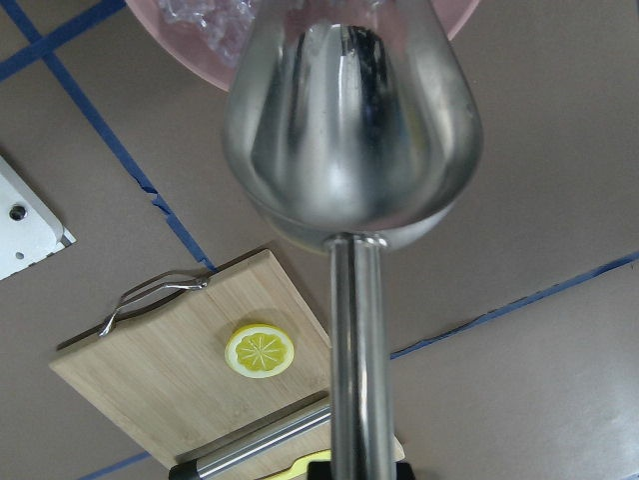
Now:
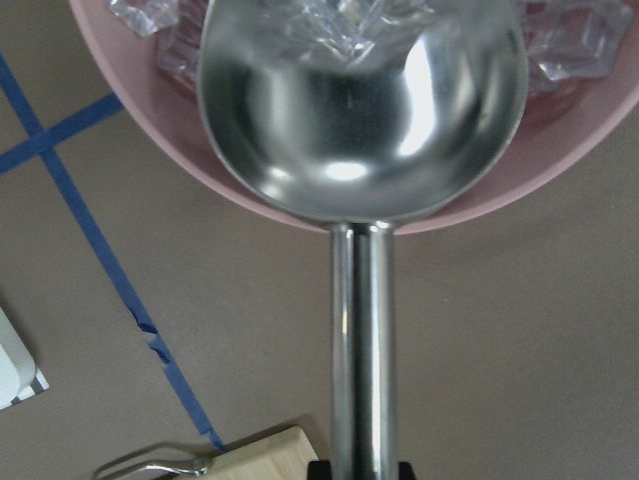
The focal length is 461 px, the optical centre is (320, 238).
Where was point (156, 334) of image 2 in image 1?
[156, 194]
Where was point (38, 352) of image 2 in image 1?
[63, 215]
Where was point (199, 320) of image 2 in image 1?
[189, 181]
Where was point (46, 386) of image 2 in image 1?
[73, 240]
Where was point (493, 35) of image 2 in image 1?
out of view
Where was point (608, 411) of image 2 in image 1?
[467, 219]
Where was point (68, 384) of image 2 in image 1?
[91, 237]
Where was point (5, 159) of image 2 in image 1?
[11, 62]
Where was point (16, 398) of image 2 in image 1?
[50, 252]
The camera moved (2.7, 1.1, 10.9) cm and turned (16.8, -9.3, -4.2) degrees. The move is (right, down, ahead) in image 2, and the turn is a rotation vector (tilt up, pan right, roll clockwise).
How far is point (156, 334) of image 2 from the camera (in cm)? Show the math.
Same point in image 1: (156, 194)
Lens distortion: small
Without the rotation = (156, 194) rotated by (-16.8, 9.3, 4.2) degrees = (234, 321)
Disparity in x = 234 - 156 = 78 px
Pixels from centre = 234 - 320 = -86 px
Depth = (focal length * move right - pixels from centre * move ahead) / disparity = (461 * 2.7 - (-86) * 10.9) / 78 = (1244.7 - (-937.4)) / 78 = 2182.1 / 78 = 28.0 cm
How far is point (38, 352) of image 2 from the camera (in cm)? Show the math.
Same point in image 1: (63, 215)
Lens distortion: small
Without the rotation = (63, 215) rotated by (-16.8, 9.3, 4.2) degrees = (147, 334)
Disparity in x = 147 - 38 = 109 px
Pixels from centre = 147 - 320 = -173 px
Depth = (focal length * move right - pixels from centre * move ahead) / disparity = (461 * 2.7 - (-173) * 10.9) / 109 = (1244.7 - (-1885.7)) / 109 = 3130.4 / 109 = 28.7 cm
